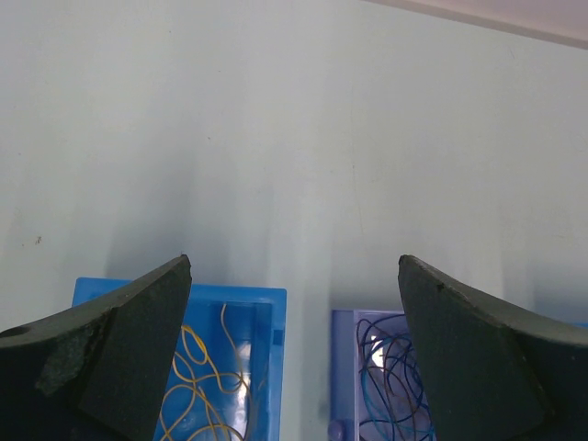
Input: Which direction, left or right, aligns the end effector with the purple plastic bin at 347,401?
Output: Right.
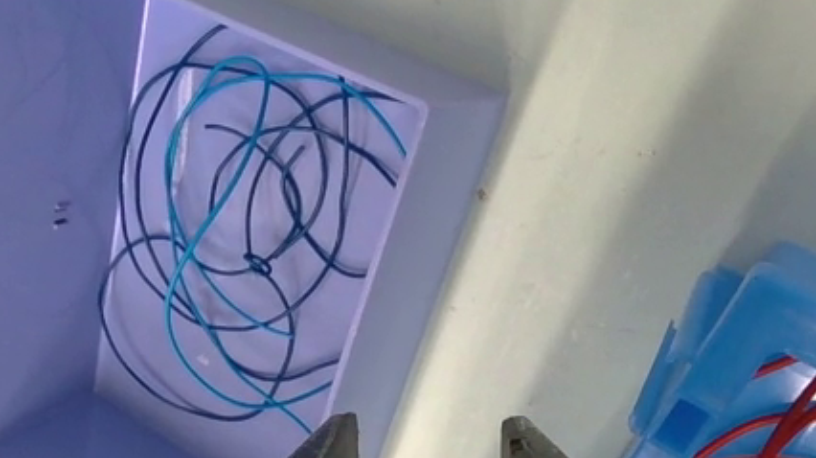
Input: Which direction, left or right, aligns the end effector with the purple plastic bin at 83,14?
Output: Left.
